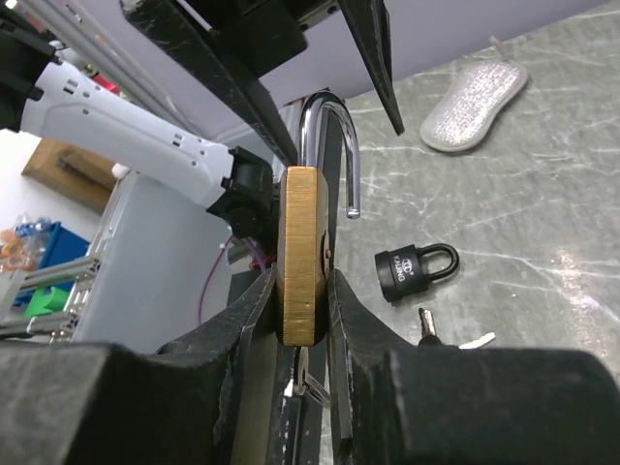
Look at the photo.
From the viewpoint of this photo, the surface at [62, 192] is 211.0 centimetres away.
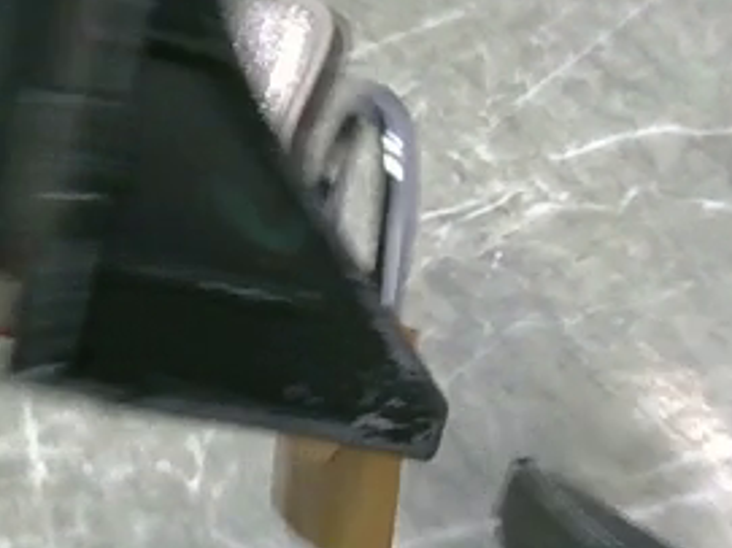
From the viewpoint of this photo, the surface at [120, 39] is 17.3 centimetres away.
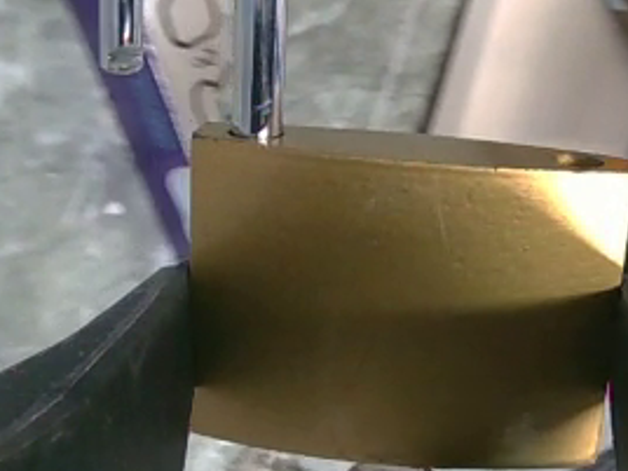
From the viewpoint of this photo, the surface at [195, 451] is 46.3 centimetres away.
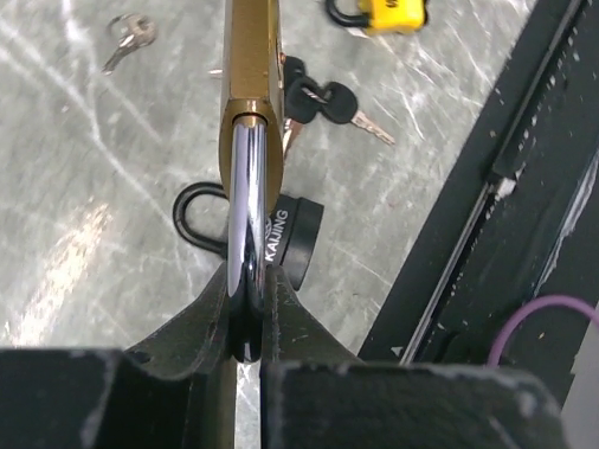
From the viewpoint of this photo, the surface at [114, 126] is 28.0 centimetres away.
